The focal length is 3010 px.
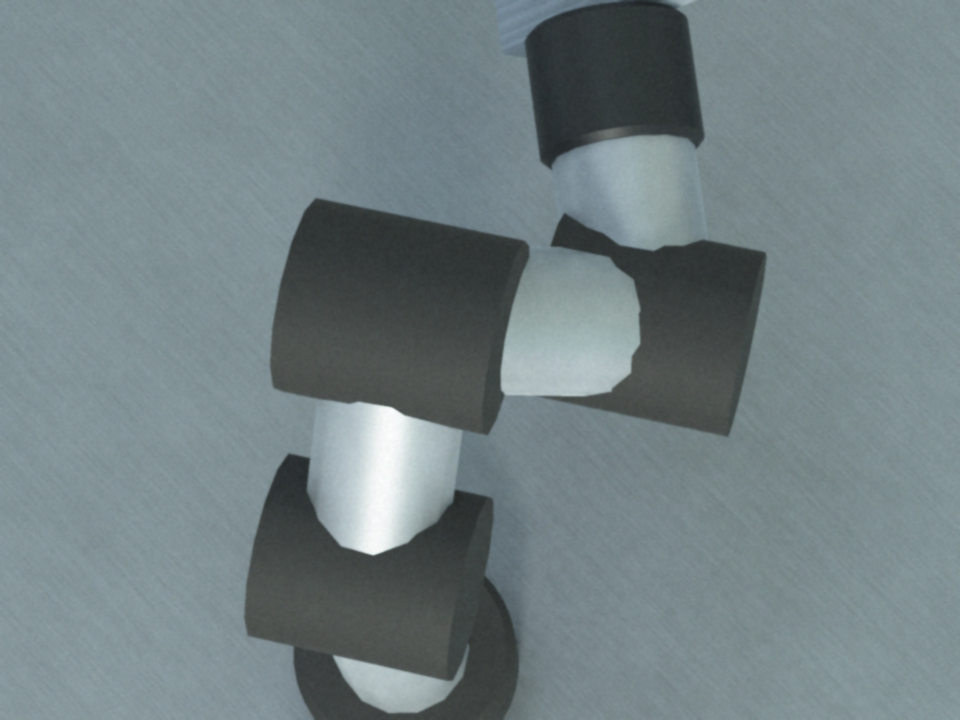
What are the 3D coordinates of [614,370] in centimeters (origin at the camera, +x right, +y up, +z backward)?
(5.2, -0.4, -116.6)

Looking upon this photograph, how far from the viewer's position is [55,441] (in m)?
1.407

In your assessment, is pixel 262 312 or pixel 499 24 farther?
pixel 262 312

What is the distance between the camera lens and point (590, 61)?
46.79 inches

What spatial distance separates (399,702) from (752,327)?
0.767 ft

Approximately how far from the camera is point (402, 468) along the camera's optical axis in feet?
3.736

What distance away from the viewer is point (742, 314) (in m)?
1.161

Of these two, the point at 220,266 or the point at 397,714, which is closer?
the point at 397,714

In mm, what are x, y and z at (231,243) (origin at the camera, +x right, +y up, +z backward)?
(-118, 55, -1432)

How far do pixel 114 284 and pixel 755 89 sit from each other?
32.0 cm

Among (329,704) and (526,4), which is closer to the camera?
(526,4)

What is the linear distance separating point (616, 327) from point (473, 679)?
23.1 cm

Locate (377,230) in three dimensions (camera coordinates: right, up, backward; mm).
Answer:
(-38, 48, -1119)

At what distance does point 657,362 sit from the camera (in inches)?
45.88

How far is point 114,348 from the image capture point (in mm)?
1419

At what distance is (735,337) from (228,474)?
326 mm

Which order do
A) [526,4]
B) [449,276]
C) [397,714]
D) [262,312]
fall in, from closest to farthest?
[449,276], [526,4], [397,714], [262,312]

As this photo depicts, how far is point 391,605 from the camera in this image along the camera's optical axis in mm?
1154

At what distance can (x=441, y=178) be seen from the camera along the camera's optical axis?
143.6 cm

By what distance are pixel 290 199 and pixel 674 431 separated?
0.217m

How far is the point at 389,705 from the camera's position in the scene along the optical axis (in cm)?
130.5

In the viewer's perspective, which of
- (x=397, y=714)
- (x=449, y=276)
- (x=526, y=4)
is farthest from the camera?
(x=397, y=714)

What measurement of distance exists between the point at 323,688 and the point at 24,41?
36.9 centimetres
